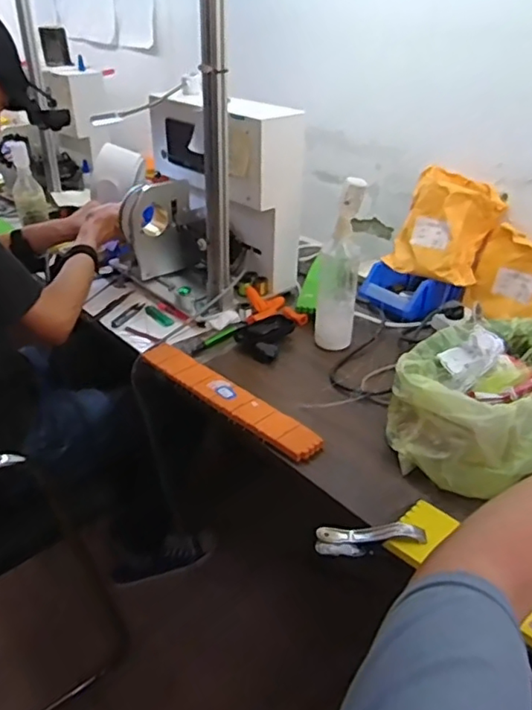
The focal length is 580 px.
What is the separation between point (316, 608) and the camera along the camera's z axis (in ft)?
4.23

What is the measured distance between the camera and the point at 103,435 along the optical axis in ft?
3.21

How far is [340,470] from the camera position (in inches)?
28.85

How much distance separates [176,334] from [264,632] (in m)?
0.69

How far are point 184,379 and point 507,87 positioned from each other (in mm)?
712

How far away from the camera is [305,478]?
0.72m

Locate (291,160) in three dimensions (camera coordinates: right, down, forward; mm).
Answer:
(43, -335, 1003)

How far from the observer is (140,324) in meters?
1.03

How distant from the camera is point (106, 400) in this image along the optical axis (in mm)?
993

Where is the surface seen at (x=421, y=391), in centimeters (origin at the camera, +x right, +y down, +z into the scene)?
(18.6, 4.4, 69.9)

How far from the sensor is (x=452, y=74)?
104.1 cm

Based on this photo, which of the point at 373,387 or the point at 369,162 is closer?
the point at 373,387

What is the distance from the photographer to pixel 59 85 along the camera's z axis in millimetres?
1483

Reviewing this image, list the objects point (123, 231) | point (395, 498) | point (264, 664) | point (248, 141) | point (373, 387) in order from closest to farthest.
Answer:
point (395, 498) → point (373, 387) → point (248, 141) → point (123, 231) → point (264, 664)

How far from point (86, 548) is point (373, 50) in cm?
106.2

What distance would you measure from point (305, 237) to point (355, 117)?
11.30 inches

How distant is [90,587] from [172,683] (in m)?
0.30

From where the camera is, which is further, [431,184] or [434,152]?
[434,152]

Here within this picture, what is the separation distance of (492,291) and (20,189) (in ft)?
3.61

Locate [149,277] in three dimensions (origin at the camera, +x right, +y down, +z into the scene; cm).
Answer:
(-23.2, -15.4, 114.4)

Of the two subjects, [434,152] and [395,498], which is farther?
[434,152]

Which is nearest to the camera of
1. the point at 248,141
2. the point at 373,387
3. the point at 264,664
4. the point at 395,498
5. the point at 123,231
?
the point at 395,498

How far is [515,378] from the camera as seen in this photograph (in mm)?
734
